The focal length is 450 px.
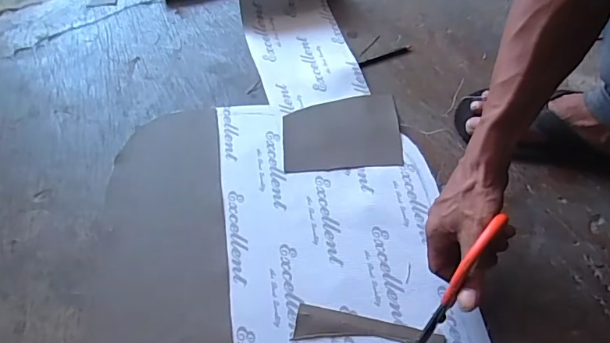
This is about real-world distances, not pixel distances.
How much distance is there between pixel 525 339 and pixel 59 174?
0.588 metres

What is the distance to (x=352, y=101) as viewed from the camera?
63.2cm

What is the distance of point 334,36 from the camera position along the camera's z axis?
27.22 inches

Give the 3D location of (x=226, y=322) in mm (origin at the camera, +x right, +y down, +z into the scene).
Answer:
(-81, 159, 508)

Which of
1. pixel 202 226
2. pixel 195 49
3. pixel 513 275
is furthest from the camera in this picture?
pixel 195 49

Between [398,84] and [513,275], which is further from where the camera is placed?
[398,84]

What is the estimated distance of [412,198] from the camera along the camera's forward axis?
0.553m

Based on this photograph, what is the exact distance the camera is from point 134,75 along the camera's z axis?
27.28 inches

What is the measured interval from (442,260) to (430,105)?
0.249m

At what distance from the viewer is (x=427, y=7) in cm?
71.8

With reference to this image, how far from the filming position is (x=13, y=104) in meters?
0.674

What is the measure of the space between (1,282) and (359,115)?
46.4cm

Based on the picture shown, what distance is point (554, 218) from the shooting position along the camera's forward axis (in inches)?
20.73

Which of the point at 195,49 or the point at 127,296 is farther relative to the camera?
the point at 195,49

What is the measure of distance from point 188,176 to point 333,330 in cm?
26.4

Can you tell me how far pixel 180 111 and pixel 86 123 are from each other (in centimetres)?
12.9

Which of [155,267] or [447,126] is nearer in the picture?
[155,267]

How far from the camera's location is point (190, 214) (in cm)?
57.5

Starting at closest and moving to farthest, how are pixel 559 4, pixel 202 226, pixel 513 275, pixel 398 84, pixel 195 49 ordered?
1. pixel 559 4
2. pixel 513 275
3. pixel 202 226
4. pixel 398 84
5. pixel 195 49

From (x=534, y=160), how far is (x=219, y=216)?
1.324 ft

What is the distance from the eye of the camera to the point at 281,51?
2.268 ft

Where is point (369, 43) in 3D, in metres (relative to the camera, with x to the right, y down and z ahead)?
(0.102, -0.198, 0.683)

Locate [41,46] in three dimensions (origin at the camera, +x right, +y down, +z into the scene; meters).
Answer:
(-0.405, -0.196, 0.731)
